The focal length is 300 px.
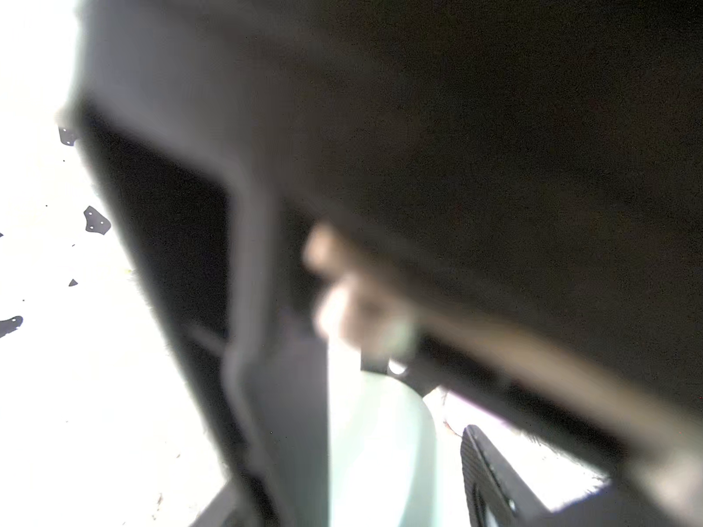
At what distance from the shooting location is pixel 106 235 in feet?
1.692

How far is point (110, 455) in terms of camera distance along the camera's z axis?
26.4cm

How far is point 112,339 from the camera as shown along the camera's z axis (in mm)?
389

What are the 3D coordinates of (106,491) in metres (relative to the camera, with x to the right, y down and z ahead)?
(-0.195, 0.170, 0.240)

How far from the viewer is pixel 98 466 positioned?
10.15 inches

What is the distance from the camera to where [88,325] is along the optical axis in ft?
1.371

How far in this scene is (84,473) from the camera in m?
0.254

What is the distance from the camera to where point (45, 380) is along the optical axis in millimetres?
344

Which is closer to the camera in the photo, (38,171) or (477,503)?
(477,503)

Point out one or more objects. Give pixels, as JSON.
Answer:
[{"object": "mint case", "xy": [376, 456]}]

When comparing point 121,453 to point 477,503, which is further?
point 121,453

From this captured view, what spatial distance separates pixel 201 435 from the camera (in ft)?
0.883

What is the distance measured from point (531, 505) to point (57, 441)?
0.393 metres

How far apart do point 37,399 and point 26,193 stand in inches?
10.66

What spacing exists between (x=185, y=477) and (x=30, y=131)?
0.472 meters

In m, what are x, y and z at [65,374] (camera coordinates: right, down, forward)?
(-0.320, 0.117, 0.349)

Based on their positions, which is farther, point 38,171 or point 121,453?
point 38,171

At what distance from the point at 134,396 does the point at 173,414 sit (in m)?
0.056
